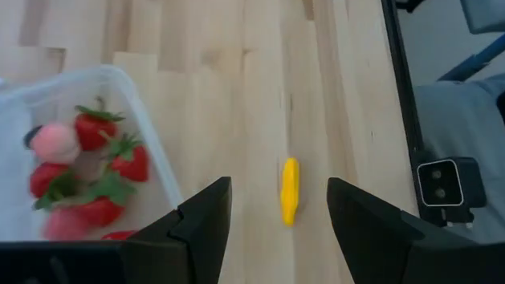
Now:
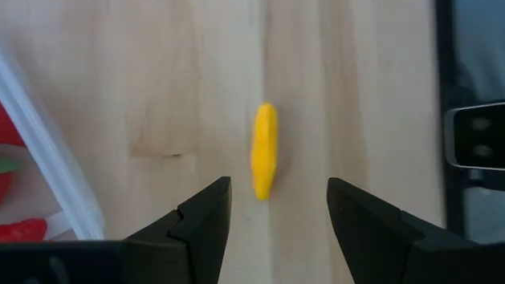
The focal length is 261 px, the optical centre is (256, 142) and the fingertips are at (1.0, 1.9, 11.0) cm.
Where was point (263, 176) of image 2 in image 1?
[290, 208]
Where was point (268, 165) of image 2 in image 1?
[293, 200]
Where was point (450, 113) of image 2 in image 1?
[417, 168]
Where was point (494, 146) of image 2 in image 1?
[447, 189]
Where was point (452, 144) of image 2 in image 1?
[422, 190]
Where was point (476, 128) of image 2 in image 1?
[434, 178]
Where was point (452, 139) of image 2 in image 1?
[421, 186]
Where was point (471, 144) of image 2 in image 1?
[434, 188]
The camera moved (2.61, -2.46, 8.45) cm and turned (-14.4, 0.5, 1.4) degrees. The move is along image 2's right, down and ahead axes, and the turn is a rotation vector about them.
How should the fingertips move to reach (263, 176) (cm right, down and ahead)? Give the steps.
Same point in image 1: (290, 208)
Lens distortion: small
With the camera's turn undone = (290, 208) rotated by (14.4, -0.5, -1.4) degrees = (287, 140)
Disparity in y = 140 − 176 = -36 px
Pixels from centre = 140 − 142 = -2 px
Depth = (focal length × move down − pixels from centre × move ahead) / disparity = (261 × (-2.46) − (-2) × 8.45) / (-36) = (-642.06 − (-16.9)) / (-36) = -625.16 / (-36) = 17.4 cm
Right of the camera = (x − centre x) × depth / focal length = (263 − 256) × 17.4 / 261 = 0.5 cm
Down from the camera = (y − centre y) × depth / focal length = (176 − 142) × 17.4 / 261 = 2.3 cm
From the fingertips = (right, down, depth) − fingertips = (0.5, 2.3, 17.4) − (1.0, 1.9, 11.0) = (-0.5, 0.4, 6.4) cm
Between the fingers? no
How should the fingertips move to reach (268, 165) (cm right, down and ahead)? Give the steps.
Same point in image 1: (293, 200)
Lens distortion: small
With the camera's turn undone = (293, 200) rotated by (14.4, -0.5, -1.4) degrees = (290, 133)
Disparity in y = 133 − 165 = -32 px
Pixels from centre = 133 − 142 = -9 px
Depth = (focal length × move down − pixels from centre × move ahead) / disparity = (261 × (-2.46) − (-9) × 8.45) / (-32) = (-642.06 − (-76.05)) / (-32) = -566.01 / (-32) = 17.7 cm
Right of the camera = (x − centre x) × depth / focal length = (268 − 256) × 17.7 / 261 = 0.8 cm
Down from the camera = (y − centre y) × depth / focal length = (165 − 142) × 17.7 / 261 = 1.6 cm
From the fingertips = (right, down, depth) − fingertips = (0.8, 1.6, 17.7) − (1.0, 1.9, 11.0) = (-0.2, -0.3, 6.7) cm
Between the fingers? no
